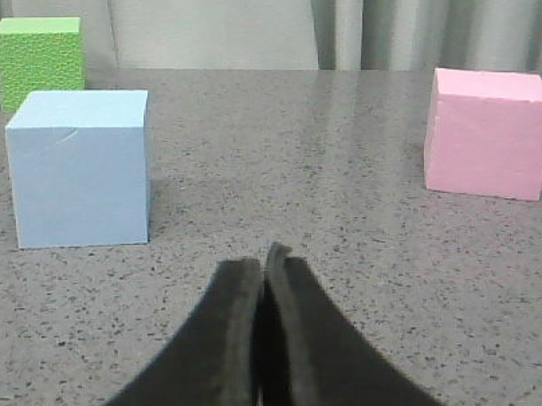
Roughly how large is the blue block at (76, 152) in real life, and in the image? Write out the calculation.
Actual size ~ 7.9 cm
Endpoints: (75, 91), (80, 245)
Size in the image = sqrt((80 - 75)**2 + (245 - 91)**2) = 154 px
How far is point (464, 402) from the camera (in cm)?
22.4
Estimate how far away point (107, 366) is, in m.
0.236
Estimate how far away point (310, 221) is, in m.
0.344
